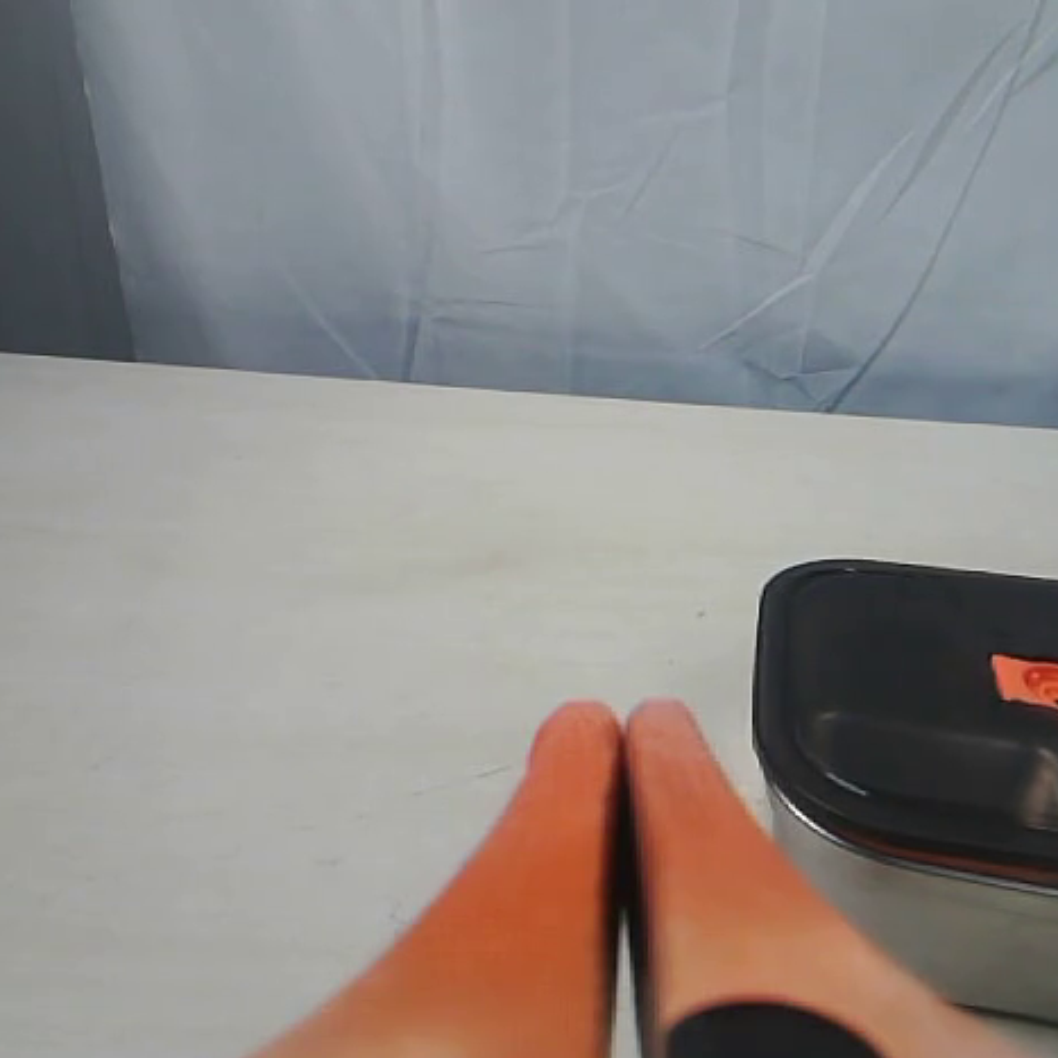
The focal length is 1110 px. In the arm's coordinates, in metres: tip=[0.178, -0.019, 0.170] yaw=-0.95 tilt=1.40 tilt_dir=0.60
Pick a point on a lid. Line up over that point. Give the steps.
Lid: at (1047, 730)
Spot straight below the gripper: below the image
Gap right in the image ≈ 0.140 m
Gap up in the image ≈ 0.158 m
Image right, in the arm's axes = (cos(yaw), sin(yaw)) = (cos(-0.95), sin(-0.95)) = (0.582, -0.813)
Image up, in the arm's axes = (-sin(yaw), cos(yaw)) = (0.813, 0.582)
Move = gap right × image right + gap up × image up = 0.140 × (0.582, -0.813) + 0.158 × (0.813, 0.582) = (0.210, -0.022) m
Target = tip + move = (0.178, -0.019) + (0.210, -0.022) = (0.388, -0.041) m
Distance to move = √(0.210² + (-0.022)²) = 0.211 m
Lined up to begin with (within 0.02 m)? 0.211 ≥ 0.02, so no
